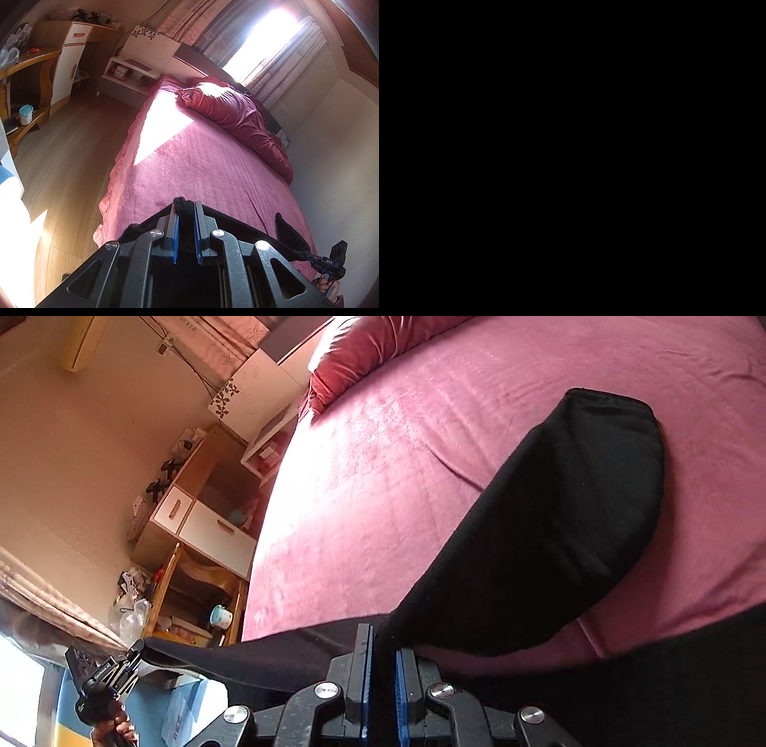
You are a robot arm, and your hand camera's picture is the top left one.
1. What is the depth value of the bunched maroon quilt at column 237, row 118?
~102.9cm
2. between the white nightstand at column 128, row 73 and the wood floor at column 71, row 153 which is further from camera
the white nightstand
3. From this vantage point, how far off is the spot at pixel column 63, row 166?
~63.3cm
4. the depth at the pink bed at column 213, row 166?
~59.4cm
